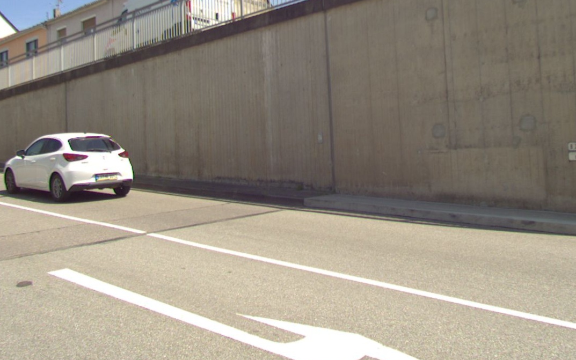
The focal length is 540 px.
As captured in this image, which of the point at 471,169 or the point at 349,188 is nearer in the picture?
the point at 471,169

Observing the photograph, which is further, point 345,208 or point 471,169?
point 345,208

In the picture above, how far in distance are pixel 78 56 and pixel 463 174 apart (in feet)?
99.5

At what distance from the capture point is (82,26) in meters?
33.4

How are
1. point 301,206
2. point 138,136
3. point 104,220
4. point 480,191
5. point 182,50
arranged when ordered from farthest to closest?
point 138,136
point 182,50
point 301,206
point 104,220
point 480,191

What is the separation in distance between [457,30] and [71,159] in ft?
27.3

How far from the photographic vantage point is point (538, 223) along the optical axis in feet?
27.5

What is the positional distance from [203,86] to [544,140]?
28.2ft

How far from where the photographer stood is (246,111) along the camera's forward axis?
13072mm

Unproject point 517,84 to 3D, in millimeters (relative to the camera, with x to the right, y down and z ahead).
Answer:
(3857, -1560, 8872)

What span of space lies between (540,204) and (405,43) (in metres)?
3.74

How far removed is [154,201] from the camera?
13.1 metres

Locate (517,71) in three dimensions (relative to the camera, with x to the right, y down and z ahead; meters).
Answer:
(3.86, -1.77, 8.88)

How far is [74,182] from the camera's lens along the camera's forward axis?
11.0m

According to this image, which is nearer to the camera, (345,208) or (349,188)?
(345,208)

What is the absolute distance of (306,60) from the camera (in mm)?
11715

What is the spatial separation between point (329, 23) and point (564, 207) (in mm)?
5776

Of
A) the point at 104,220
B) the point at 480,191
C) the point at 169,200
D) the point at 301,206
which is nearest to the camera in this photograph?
the point at 480,191

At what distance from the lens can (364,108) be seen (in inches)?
425

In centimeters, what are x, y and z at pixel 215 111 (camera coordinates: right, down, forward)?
(-189, -173, 1385)

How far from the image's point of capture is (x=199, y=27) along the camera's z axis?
52.2 ft

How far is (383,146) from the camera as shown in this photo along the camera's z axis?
34.7 feet

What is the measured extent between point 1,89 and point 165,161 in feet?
41.7
